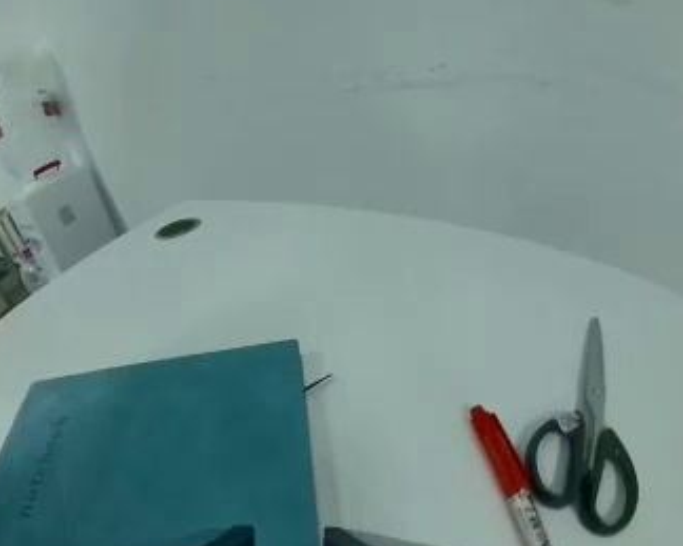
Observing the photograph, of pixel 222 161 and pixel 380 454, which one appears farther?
pixel 222 161

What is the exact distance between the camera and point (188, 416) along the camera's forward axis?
14.2 cm

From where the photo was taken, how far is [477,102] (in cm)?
48.4

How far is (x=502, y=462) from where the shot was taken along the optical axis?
12.9cm

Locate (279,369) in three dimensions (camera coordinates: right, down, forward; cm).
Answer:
(-3.4, 5.3, 16.9)

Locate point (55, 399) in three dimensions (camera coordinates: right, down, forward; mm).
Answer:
(-186, 71, 146)

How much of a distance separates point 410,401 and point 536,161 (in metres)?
0.470

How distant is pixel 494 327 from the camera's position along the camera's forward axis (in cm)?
22.9

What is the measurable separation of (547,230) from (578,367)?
1.238ft

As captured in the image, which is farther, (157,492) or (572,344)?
(572,344)

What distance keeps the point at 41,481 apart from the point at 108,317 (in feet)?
0.605

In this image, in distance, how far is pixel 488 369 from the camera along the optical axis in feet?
0.634

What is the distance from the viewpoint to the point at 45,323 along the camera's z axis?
0.851 ft

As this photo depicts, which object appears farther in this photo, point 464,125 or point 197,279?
point 464,125

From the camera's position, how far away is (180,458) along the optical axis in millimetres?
122

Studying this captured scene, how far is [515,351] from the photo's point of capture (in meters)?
0.208

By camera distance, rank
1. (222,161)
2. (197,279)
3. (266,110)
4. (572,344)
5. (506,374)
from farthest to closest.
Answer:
(222,161) > (266,110) > (197,279) > (572,344) > (506,374)

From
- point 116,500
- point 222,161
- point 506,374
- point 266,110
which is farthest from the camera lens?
point 222,161

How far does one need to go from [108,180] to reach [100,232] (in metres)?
0.215

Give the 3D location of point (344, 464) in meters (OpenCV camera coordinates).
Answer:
(0.004, 0.093, 0.138)

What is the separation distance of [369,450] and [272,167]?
2.183ft

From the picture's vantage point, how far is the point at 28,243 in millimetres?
965

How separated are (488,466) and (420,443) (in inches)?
1.44
